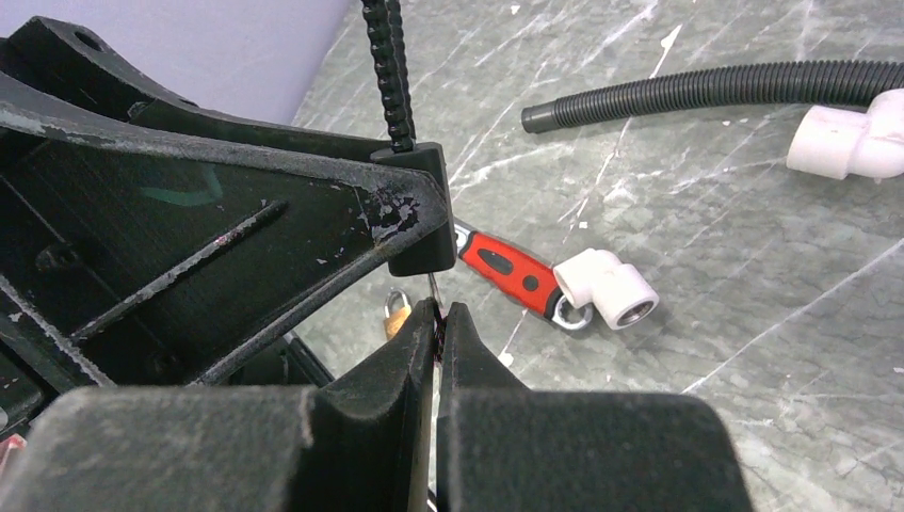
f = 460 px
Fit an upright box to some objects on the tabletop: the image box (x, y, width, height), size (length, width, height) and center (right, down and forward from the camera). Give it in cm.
white PVC pipe elbow: [553, 249, 107, 81], [5.4, 4.8, 4.0], [11.0, 2.4, 32.0] cm

